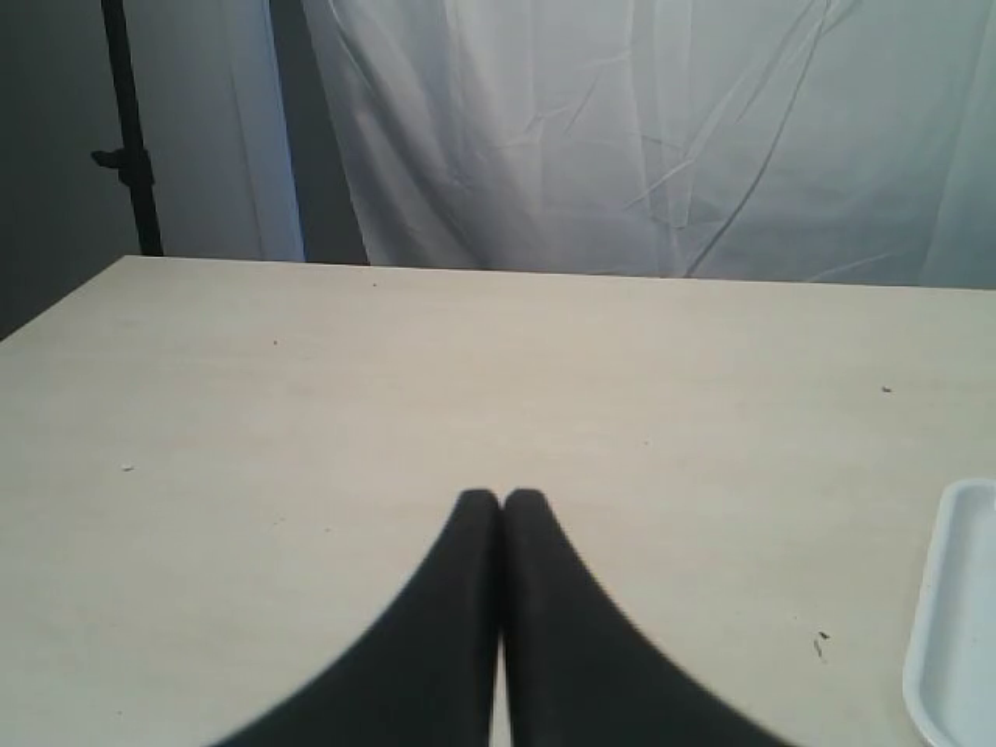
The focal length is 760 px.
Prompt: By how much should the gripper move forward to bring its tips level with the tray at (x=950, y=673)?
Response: roughly 143 mm

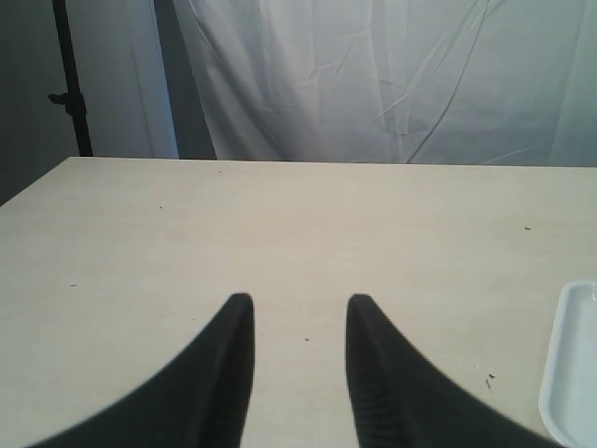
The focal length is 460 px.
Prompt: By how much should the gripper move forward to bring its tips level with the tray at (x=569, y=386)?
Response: roughly 155 mm

